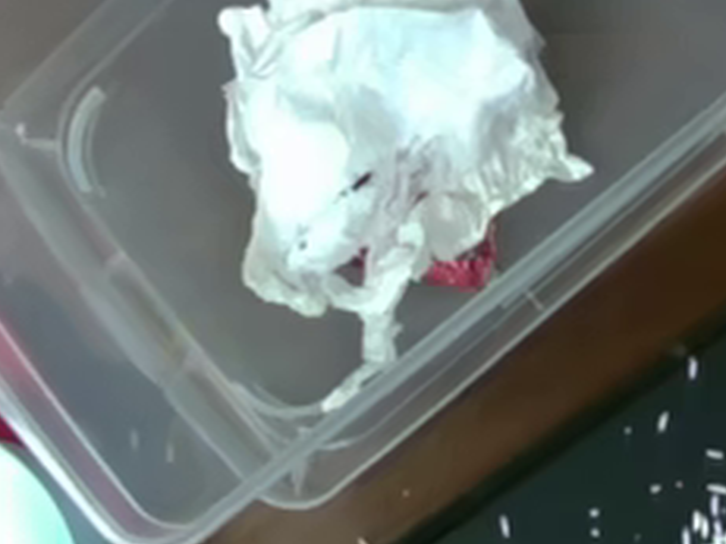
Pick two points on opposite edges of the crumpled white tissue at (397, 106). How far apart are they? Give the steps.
True size: about 10.2 cm
Endpoints: (239, 170), (540, 49)
Size in pixels = sqrt((540 - 239)^2 + (170 - 49)^2) = 324 px
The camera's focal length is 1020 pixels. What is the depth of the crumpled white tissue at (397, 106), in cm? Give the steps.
Distance from the camera = focal length * true size / size in pixels = 1020 * 10.2 / 324 = 32.1 cm
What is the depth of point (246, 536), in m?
0.365
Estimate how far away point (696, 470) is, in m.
0.339
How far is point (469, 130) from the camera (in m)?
0.319
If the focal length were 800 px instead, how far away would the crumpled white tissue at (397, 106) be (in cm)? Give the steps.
Distance from the camera = focal length * true size / size in pixels = 800 * 10.2 / 324 = 25.2 cm
